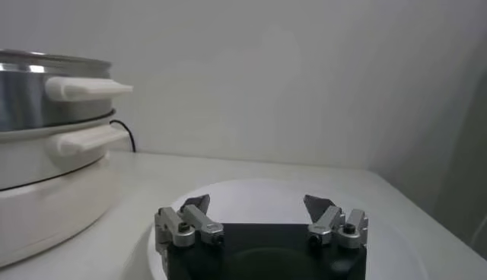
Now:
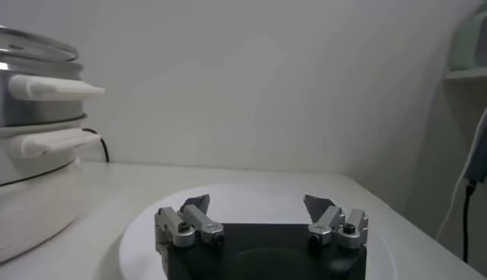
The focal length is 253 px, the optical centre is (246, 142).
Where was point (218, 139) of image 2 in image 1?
[240, 132]
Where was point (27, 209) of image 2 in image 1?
[64, 203]
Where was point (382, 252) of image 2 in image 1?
[411, 260]
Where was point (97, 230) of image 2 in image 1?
[126, 222]
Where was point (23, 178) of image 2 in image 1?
[61, 173]
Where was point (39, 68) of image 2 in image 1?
[72, 68]
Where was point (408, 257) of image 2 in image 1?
[439, 265]
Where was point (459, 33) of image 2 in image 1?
out of view
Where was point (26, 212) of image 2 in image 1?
[63, 205]
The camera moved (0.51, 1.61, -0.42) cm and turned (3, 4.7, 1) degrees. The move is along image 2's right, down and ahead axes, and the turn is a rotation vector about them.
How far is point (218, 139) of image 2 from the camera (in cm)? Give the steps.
Same point in image 1: (240, 132)
Lens distortion: small
With the camera's turn undone = (240, 132) rotated by (-3, -4.7, -1) degrees = (219, 146)
Parallax in y = 146 - 139 = 7 px, too small to triangulate
Depth ≈ 64.8 cm
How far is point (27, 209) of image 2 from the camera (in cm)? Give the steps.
Same point in image 1: (64, 203)
Lens distortion: small
With the camera's turn undone = (64, 203) rotated by (-3, -4.7, -1) degrees = (29, 225)
Parallax in y = 225 - 209 = 16 px
Pixels from centre = 225 - 142 = 83 px
Depth = (focal length · move down - pixels from centre · move ahead) / parallax = (253 · 1.61 - 83 · (-0.42)) / 16 = (407.33 - (-34.86)) / 16 = 442.19 / 16 = 27.6 cm
